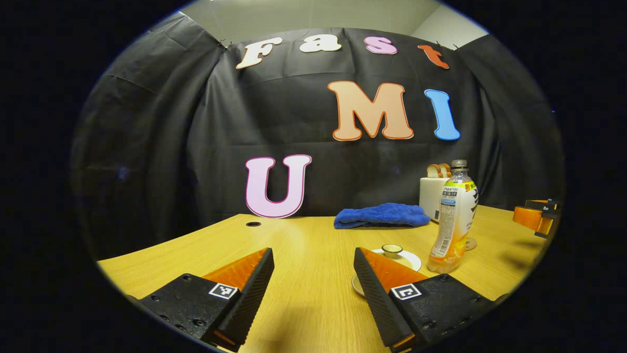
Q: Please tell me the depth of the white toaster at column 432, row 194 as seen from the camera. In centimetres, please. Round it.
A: It's about 54 centimetres away.
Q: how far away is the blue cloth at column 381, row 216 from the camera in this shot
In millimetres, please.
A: Estimated at 493 millimetres.
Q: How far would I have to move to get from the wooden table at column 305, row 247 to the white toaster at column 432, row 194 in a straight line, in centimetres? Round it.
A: Looks like 53 centimetres.
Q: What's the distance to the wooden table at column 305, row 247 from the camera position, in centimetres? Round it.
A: Close to 37 centimetres.
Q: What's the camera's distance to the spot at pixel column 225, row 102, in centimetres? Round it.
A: Estimated at 80 centimetres.
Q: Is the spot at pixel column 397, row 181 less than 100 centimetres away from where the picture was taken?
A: Yes.
